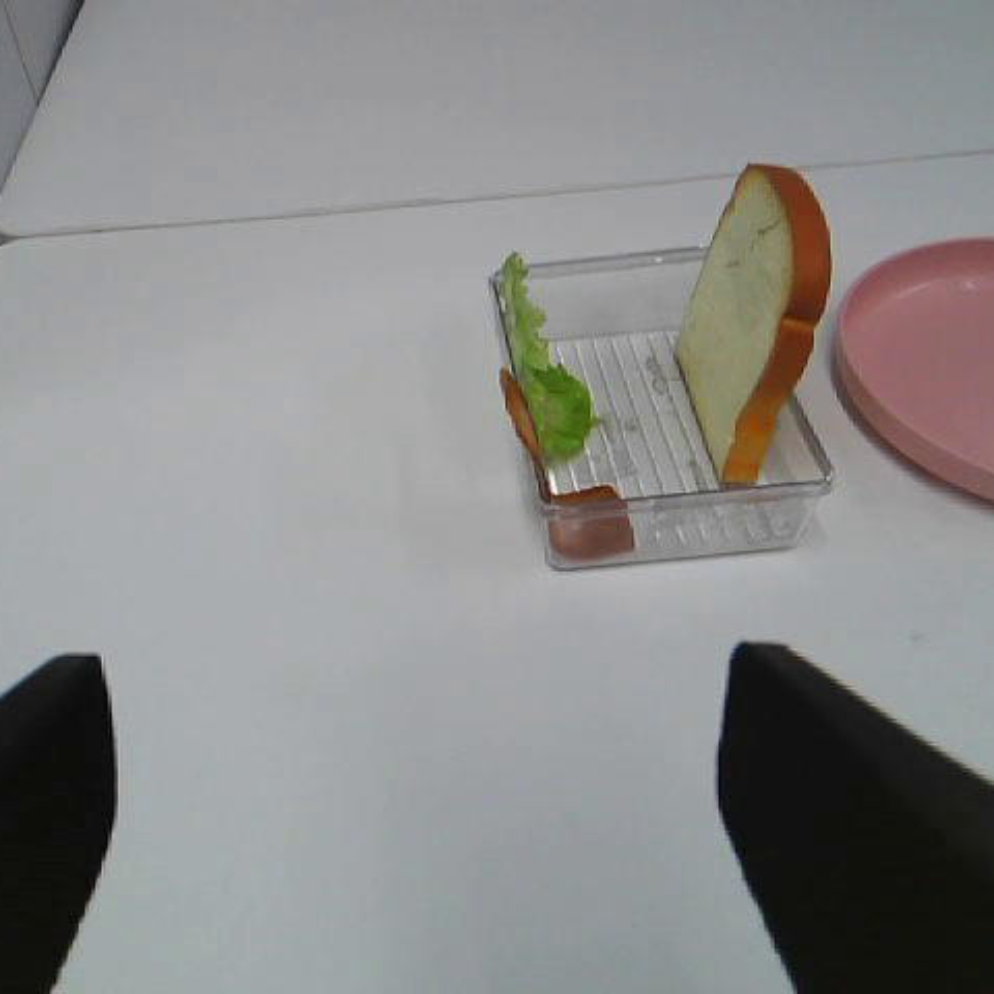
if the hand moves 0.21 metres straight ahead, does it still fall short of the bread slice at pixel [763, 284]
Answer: Yes.
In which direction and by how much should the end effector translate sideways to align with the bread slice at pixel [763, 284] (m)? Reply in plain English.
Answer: The left/right gap between the gripper fingers and the bread slice at pixel [763, 284] measures 0.168 metres to the right.
